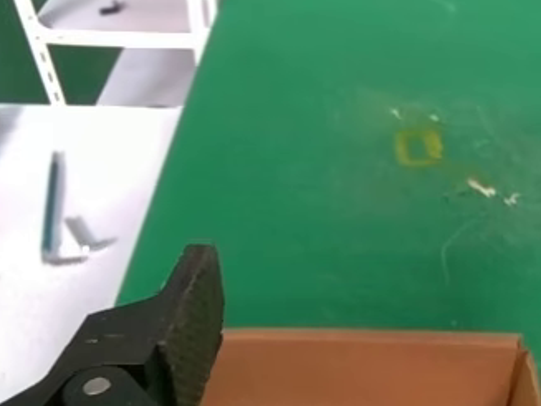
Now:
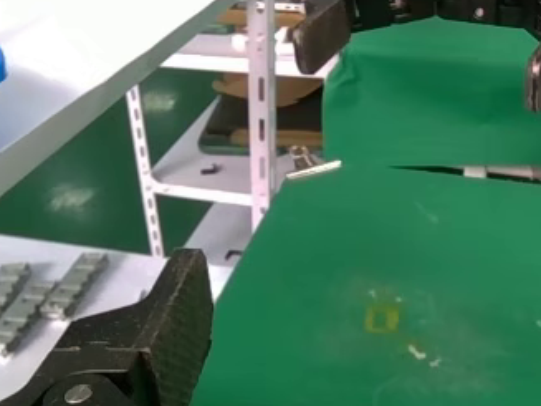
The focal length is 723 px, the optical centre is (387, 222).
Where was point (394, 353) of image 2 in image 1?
[451, 192]
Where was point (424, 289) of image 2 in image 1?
[466, 100]
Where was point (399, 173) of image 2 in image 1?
out of view
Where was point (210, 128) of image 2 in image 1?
out of view
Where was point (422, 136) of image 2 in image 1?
out of view
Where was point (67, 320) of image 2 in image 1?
out of view
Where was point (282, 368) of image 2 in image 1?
[293, 234]
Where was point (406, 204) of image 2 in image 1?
out of view
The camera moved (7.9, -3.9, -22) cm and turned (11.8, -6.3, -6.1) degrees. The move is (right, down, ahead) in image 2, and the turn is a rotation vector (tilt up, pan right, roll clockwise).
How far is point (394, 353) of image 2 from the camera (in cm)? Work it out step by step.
Match in image 1: (451, 192)
Lens distortion: small
Corrected for the turn = (451, 192) rotated by (-11.8, 6.3, 6.1) degrees = (529, 354)
Shift in x = 529 − 394 = 135 px
Pixels from centre = 529 − 387 = 142 px
Depth = (focal length × move right − pixels from centre × move ahead) / shift = (723 × 7.9 − 142 × (-22)) / 135 = (5711.7 − (-3124)) / 135 = 8835.7 / 135 = 65.4 cm
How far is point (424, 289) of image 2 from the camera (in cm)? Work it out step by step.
Match in image 1: (466, 100)
Lens distortion: small
Corrected for the turn = (466, 100) rotated by (-11.8, 6.3, 6.1) degrees = (551, 262)
Shift in x = 551 − 424 = 127 px
Pixels from centre = 551 − 387 = 164 px
Depth = (focal length × move right − pixels from centre × move ahead) / shift = (723 × 7.9 − 164 × (-22)) / 127 = (5711.7 − (-3608)) / 127 = 9319.7 / 127 = 73.4 cm
